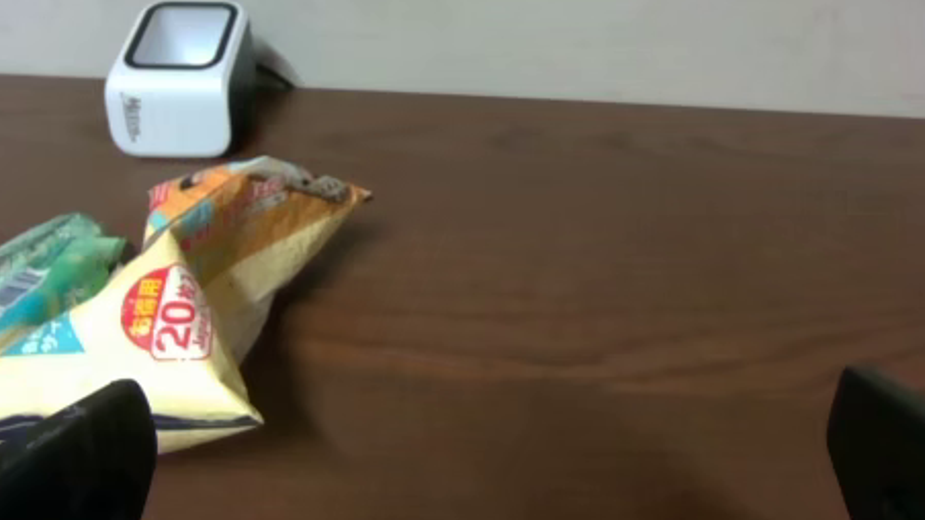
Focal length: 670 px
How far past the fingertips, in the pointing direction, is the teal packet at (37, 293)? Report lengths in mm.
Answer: 170
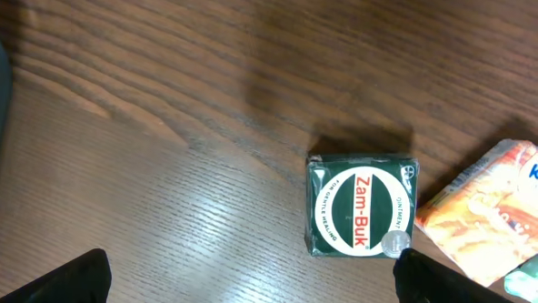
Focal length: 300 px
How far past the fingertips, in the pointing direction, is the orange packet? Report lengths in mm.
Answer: 64
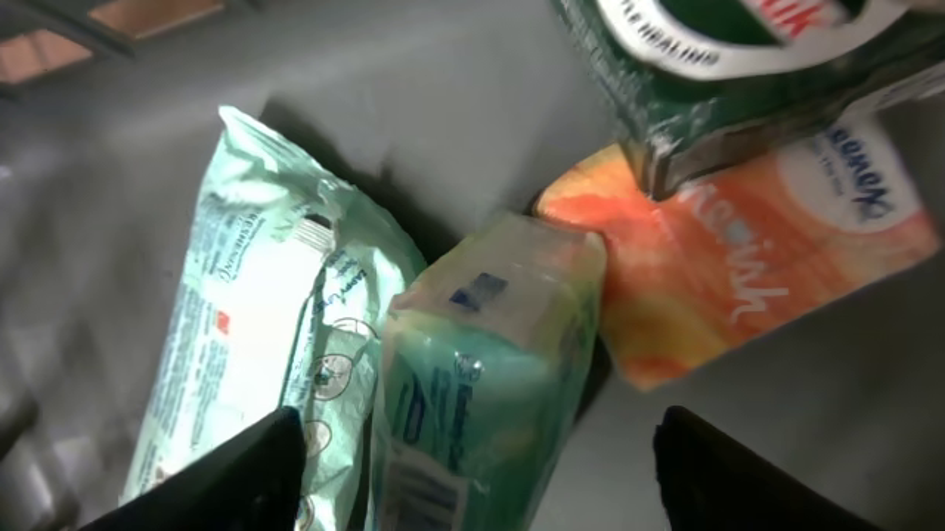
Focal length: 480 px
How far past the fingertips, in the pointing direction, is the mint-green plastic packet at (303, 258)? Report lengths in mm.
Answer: 25
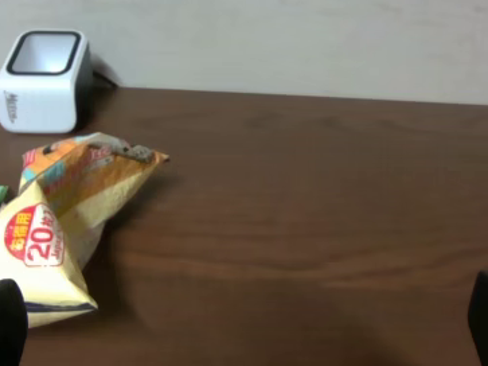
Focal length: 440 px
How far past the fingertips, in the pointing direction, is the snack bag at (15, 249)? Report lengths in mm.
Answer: 115
